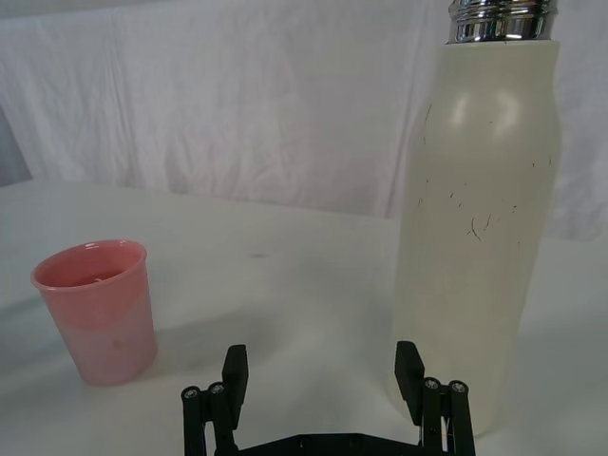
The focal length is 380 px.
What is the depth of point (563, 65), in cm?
44.0
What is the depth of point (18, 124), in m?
0.842
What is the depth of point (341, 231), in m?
0.489
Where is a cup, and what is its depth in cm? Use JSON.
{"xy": [91, 284], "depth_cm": 21.8}
